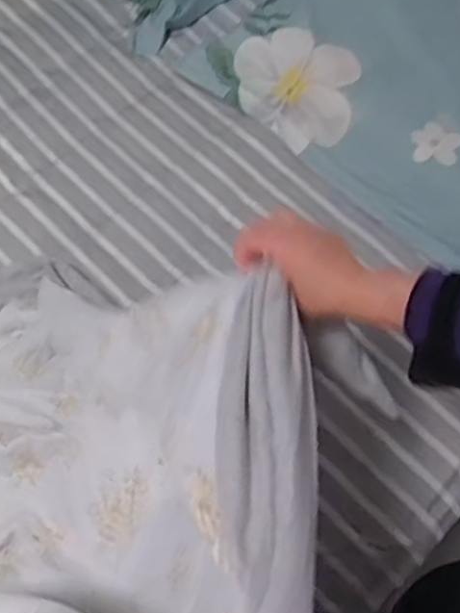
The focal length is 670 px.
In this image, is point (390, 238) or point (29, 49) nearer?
point (390, 238)

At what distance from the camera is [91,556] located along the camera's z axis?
71.7 cm

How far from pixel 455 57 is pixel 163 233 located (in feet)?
1.847

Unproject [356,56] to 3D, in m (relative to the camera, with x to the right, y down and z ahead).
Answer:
(0.208, -0.411, 1.084)

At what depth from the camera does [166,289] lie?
102.6 centimetres

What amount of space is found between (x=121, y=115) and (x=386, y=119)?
456 mm

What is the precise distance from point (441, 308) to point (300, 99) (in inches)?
25.66

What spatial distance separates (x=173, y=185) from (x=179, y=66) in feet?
0.816

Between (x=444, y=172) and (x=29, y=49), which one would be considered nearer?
(x=444, y=172)

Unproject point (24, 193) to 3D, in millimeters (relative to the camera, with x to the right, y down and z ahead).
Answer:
(-337, -186, 1107)

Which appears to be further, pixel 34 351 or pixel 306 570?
pixel 34 351

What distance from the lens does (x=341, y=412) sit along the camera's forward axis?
945 millimetres

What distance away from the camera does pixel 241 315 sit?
52.9 cm

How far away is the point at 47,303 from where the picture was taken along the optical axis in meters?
0.970

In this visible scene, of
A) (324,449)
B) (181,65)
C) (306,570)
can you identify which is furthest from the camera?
(181,65)

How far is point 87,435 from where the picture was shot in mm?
765

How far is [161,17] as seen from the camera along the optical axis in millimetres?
1196

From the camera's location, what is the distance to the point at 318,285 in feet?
1.896

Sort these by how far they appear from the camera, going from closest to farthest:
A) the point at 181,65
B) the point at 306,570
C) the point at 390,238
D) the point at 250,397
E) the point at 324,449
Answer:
the point at 306,570, the point at 250,397, the point at 324,449, the point at 390,238, the point at 181,65

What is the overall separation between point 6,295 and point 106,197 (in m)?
0.227

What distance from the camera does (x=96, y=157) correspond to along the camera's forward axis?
3.709 feet

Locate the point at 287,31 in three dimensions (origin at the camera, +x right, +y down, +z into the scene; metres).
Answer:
(0.095, -0.454, 1.089)

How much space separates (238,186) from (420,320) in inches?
24.79
